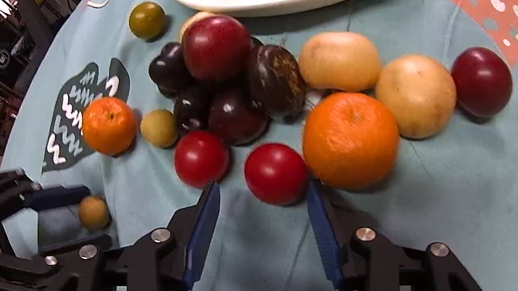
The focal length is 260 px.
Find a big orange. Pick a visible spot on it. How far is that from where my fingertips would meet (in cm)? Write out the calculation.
Where the fingertips would meet: at (266, 192), depth ≈ 12.9 cm
Big orange: at (350, 140), depth ≈ 10.0 cm
Forward = object depth - fingertip depth = 10.0 - 12.9 = -2.9 cm
Right of the fingertips ≈ 3.4 cm
Down from the fingertips ≈ -2.9 cm
Total distance = √(forward² + right² + down²) = √((-2.9)² + 3.4² + (-2.9)²) = 5.3 cm
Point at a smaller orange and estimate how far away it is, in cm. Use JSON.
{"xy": [109, 125], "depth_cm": 15.9}
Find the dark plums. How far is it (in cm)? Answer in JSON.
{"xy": [237, 117], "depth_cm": 13.8}
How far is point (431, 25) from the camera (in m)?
0.15
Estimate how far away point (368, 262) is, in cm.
6.5
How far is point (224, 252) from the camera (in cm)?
12.6
